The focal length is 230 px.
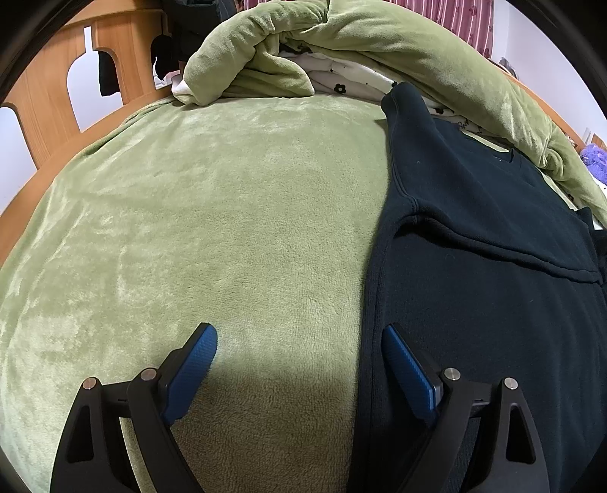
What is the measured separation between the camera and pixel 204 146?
8.85 inches

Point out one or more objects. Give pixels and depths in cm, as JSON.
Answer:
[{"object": "green blanket-covered bed", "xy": [189, 227], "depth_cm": 14.8}, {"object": "dark navy sweatshirt", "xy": [474, 303], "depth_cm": 11.2}]

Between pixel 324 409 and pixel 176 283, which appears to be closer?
pixel 324 409

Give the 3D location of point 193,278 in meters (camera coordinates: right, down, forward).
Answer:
(-0.060, 0.008, 0.123)

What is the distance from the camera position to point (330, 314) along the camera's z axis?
0.11 meters

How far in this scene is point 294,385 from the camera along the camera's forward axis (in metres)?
0.09

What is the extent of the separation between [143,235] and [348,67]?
458 millimetres

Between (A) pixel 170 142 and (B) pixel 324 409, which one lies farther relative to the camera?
(A) pixel 170 142

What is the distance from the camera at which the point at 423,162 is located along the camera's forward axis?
0.18 metres

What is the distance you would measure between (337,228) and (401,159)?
10.7 centimetres

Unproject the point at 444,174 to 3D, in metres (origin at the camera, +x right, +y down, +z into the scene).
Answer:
(0.129, -0.081, 0.169)

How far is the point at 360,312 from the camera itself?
0.11m

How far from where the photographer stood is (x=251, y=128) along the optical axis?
256mm

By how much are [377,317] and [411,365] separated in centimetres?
3.6

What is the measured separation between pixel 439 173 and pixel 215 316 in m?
0.21

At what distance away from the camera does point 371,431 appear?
76mm

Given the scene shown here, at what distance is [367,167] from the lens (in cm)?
19.5

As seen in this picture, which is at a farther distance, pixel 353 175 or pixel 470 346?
pixel 353 175
